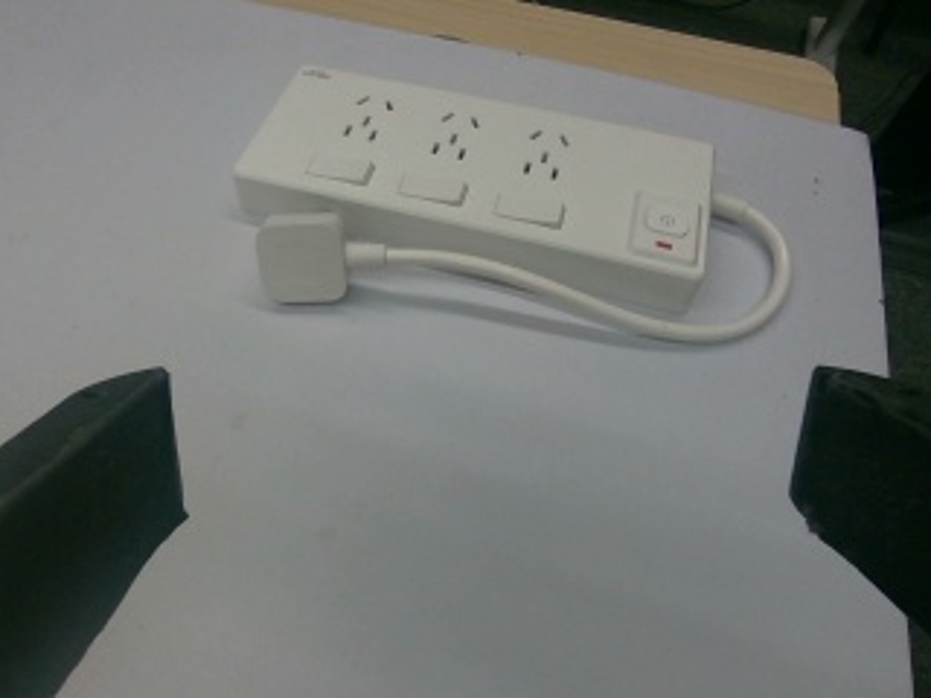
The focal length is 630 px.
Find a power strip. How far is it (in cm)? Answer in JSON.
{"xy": [551, 202], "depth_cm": 27.6}
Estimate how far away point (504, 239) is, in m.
0.272
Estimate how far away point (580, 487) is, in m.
0.236
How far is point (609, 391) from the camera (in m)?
0.257
